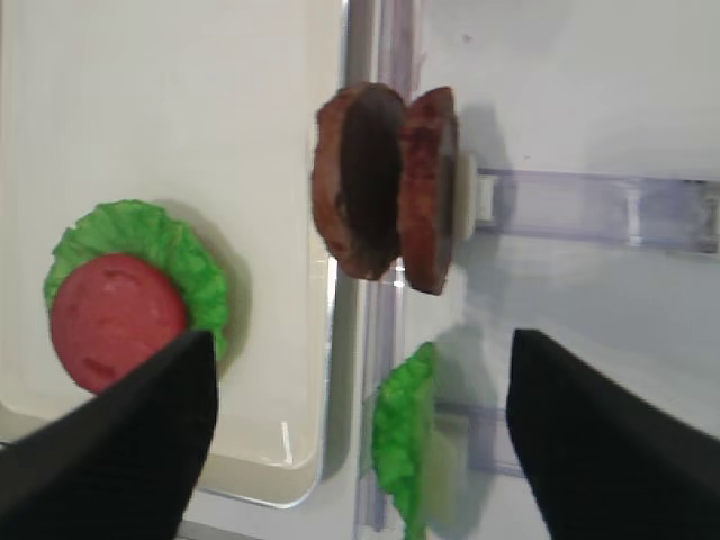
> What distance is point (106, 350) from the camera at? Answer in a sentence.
That's 31.4 cm.
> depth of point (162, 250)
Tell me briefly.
Around 31.1 cm.
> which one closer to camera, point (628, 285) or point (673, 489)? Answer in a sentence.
Point (673, 489) is closer to the camera.
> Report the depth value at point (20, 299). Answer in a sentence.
It's 36.8 cm away.
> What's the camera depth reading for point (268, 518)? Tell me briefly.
Approximately 33.2 cm.
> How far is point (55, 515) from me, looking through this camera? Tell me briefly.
About 6.1 cm.
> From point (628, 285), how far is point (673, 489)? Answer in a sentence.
It's about 23.1 cm.
